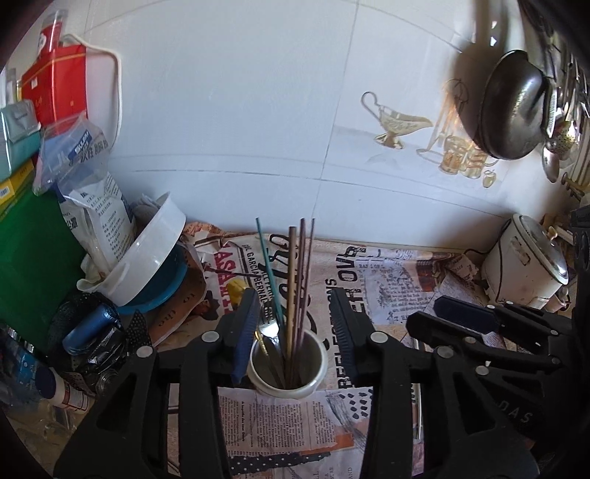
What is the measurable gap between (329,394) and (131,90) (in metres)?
0.54

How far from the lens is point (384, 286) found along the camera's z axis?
0.43 metres

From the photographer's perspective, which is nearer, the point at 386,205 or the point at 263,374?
the point at 263,374

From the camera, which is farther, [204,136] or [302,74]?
[204,136]

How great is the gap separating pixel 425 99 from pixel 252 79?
258 millimetres

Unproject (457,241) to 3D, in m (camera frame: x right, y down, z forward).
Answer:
(0.414, 0.010, 0.473)

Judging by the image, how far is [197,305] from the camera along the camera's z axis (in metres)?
0.34

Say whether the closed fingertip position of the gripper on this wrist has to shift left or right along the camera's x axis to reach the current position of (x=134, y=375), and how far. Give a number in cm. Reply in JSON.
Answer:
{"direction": "left", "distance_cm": 5.5}

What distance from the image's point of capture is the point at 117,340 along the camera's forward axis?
0.694 ft

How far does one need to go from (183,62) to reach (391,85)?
294 millimetres

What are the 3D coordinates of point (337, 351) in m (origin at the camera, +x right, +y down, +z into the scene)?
(0.066, 0.180, 0.320)

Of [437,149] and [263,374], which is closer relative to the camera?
[263,374]

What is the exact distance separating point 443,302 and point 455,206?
362mm

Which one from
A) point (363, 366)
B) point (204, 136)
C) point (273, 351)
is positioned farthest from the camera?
point (204, 136)

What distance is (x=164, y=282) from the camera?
0.30m

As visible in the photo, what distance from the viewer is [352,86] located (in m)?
0.26

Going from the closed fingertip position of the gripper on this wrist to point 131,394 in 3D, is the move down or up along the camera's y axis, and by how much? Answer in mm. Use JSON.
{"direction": "down", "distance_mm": 18}

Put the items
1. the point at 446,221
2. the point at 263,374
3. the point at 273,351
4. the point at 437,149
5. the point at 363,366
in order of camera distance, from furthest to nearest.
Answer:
the point at 446,221
the point at 437,149
the point at 273,351
the point at 263,374
the point at 363,366

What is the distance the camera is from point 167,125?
0.27m

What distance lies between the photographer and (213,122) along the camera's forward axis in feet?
0.92

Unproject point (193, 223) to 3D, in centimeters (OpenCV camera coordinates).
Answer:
(-16.3, -2.3, 33.5)

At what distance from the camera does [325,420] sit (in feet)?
0.77

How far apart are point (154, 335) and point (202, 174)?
0.26 metres

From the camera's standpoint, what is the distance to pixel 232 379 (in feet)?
0.21

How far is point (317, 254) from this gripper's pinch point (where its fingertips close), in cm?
32.0

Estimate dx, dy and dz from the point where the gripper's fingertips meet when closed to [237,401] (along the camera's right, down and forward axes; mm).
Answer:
(-79, 188, 111)

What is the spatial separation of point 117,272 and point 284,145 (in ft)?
0.92
